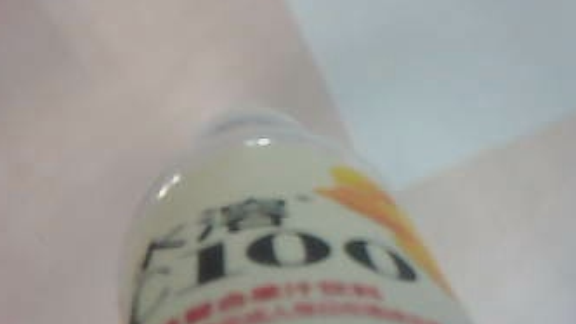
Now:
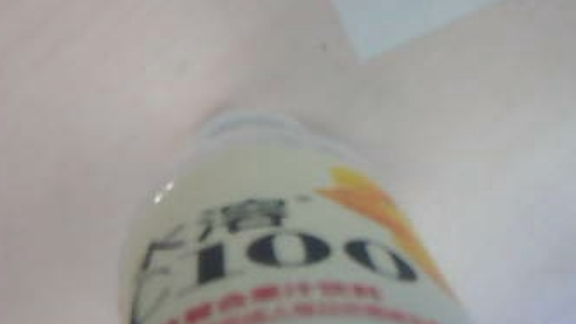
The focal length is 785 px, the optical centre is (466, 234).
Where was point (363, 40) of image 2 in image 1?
[381, 179]
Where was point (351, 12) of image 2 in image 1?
[372, 157]
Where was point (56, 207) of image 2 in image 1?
[116, 314]
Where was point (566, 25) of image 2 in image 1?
[550, 168]
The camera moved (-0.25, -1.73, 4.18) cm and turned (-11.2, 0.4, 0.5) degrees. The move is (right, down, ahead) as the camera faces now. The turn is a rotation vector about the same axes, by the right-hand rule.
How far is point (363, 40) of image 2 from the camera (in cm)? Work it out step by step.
In image 1: (381, 179)
Lens distortion: small
Corrected for the turn = (381, 179) rotated by (11.2, -0.4, -0.5) degrees = (371, 21)
Parallax in y = 21 - 40 = -19 px
Pixels from centre = 21 - 234 = -213 px
Depth = (focal length * move down - pixels from centre * move ahead) / parallax = (785 * (-1.73) - (-213) * 4.18) / (-19) = (-1358.05 - (-890.34)) / (-19) = -467.71 / (-19) = 24.6 cm
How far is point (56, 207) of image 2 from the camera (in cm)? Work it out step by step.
In image 1: (116, 314)
Lens distortion: small
Corrected for the turn = (116, 314) rotated by (11.2, -0.4, -0.5) degrees = (110, 163)
Parallax in x = 110 - 56 = 54 px
Pixels from centre = 110 - 466 = -356 px
Depth = (focal length * move right - pixels from centre * move ahead) / parallax = (785 * (-0.25) - (-356) * 4.18) / 54 = (-196.25 - (-1488.08)) / 54 = 1291.83 / 54 = 23.9 cm
